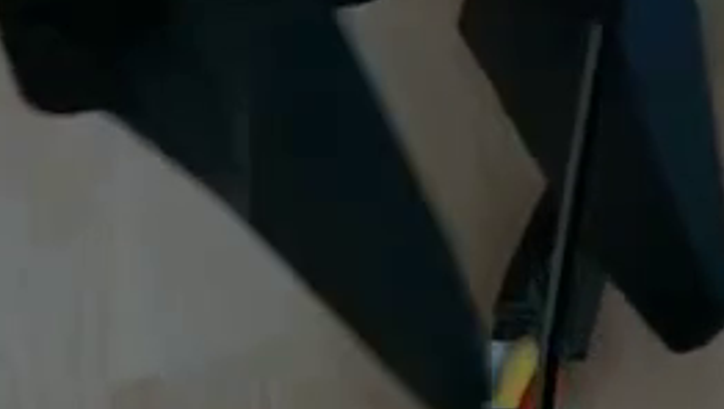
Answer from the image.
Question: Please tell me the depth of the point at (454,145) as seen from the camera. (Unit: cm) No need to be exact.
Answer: 19

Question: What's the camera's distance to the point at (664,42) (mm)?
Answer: 119

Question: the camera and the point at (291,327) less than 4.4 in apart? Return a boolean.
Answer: False

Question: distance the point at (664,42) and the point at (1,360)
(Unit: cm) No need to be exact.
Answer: 16

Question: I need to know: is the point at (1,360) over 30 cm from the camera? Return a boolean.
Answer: False

